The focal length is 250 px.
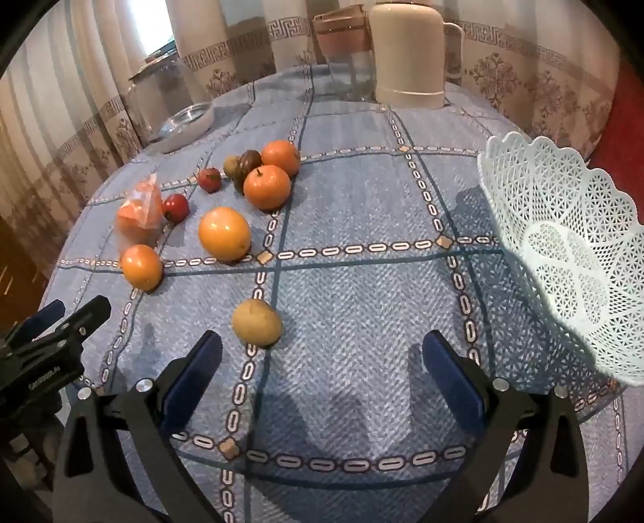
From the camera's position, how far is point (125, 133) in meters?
0.444

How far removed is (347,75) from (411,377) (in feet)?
1.515

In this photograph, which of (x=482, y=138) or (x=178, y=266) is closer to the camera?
(x=178, y=266)

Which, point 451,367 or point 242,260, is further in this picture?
point 242,260

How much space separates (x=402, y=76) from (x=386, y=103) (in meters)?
0.057

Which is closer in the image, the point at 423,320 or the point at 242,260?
the point at 423,320

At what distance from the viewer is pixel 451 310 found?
0.414 feet

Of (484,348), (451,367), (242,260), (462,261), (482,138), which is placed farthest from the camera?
(482,138)

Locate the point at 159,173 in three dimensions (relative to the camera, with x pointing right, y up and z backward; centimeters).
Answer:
(-24.7, 13.9, -30.9)

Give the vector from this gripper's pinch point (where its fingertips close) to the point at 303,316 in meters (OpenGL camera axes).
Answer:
(-0.010, 0.005, -0.014)

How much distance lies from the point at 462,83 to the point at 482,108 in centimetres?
22.7

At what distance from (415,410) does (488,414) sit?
0.053 meters

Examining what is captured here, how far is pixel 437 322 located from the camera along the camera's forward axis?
0.125m

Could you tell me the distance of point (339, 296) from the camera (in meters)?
0.147

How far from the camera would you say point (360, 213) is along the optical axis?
185 mm

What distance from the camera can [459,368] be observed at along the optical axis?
7.3 centimetres

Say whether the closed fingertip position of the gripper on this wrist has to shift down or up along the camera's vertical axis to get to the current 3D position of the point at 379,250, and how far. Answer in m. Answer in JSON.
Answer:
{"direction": "up", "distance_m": 0.045}

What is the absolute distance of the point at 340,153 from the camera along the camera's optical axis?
0.240 metres

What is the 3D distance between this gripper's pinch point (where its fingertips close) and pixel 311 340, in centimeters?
0.9

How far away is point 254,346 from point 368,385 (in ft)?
0.224

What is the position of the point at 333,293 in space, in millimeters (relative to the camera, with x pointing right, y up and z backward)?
(8, -18, -149)

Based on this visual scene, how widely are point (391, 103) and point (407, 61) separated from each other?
0.080m

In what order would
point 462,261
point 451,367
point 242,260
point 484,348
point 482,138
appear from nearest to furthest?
point 451,367, point 484,348, point 462,261, point 242,260, point 482,138

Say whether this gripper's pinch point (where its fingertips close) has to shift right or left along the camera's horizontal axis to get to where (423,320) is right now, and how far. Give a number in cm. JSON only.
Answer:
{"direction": "right", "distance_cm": 5.7}

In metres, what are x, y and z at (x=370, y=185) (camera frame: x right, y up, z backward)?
(0.044, 0.067, -0.203)

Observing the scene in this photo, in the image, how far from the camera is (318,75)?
404 millimetres

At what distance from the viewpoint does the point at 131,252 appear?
0.535ft
